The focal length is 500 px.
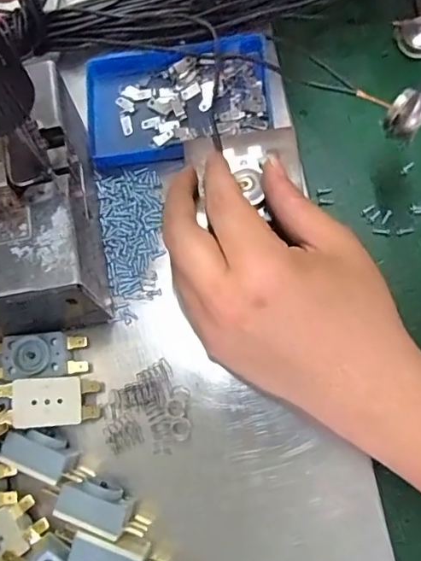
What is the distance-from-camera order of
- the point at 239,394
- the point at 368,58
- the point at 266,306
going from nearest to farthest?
the point at 266,306 < the point at 239,394 < the point at 368,58

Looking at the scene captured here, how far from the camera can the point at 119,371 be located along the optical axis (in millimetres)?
289

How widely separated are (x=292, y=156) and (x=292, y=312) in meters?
0.105

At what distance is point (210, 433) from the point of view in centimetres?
27.7

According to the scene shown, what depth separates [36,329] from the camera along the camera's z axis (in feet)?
0.937

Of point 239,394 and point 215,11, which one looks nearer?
point 239,394

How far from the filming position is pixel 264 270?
8.72 inches

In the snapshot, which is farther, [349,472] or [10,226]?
[349,472]

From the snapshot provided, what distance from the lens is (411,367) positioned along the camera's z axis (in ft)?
0.763

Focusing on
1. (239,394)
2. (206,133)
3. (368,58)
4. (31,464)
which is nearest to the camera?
(31,464)

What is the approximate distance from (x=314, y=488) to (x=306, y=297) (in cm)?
11.6

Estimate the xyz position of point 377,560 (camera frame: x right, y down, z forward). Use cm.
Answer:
(8.6, 14.6, 26.3)

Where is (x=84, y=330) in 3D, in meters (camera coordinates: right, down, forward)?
(-0.077, 0.030, 0.292)

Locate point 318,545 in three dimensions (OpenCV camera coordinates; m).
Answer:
(0.056, 0.141, 0.264)

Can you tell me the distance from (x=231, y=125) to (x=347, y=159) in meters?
0.081

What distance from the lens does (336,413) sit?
24.7 centimetres

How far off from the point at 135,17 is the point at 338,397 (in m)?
0.268

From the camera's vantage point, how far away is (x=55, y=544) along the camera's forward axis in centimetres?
24.5

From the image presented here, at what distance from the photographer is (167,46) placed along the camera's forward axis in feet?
1.083

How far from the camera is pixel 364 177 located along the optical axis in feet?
1.119

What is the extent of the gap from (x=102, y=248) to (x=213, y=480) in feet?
0.499

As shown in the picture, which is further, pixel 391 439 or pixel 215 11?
pixel 215 11

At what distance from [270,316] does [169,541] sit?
0.461 feet
